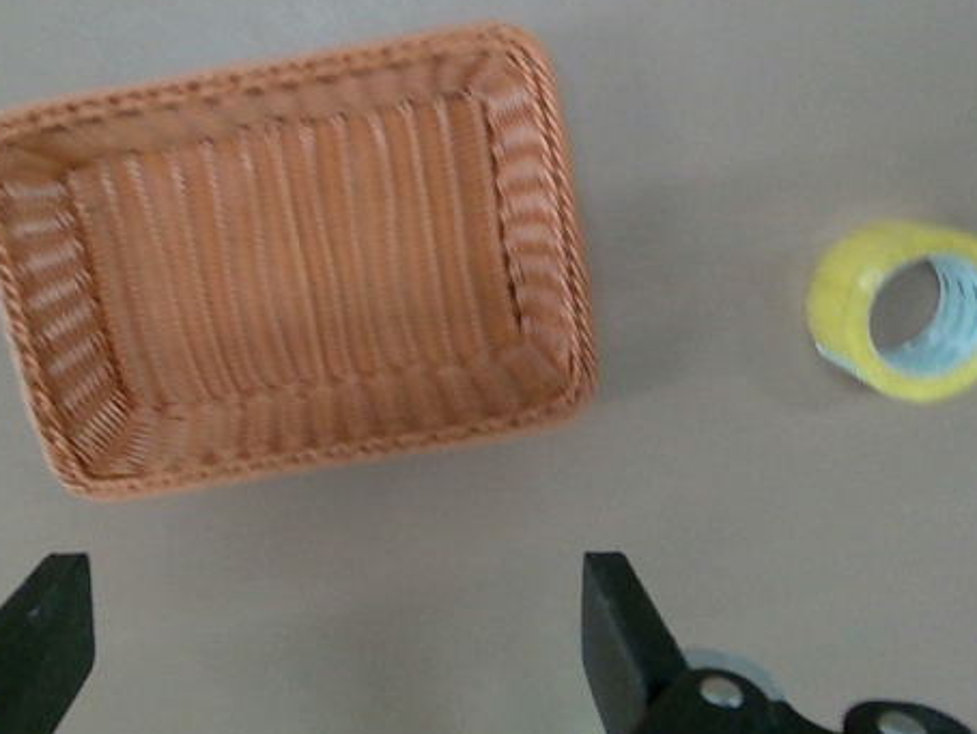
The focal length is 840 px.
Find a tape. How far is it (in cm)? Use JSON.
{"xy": [967, 334], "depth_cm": 54.0}
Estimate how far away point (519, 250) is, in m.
0.54
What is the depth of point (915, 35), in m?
0.53
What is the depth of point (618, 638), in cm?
12.3
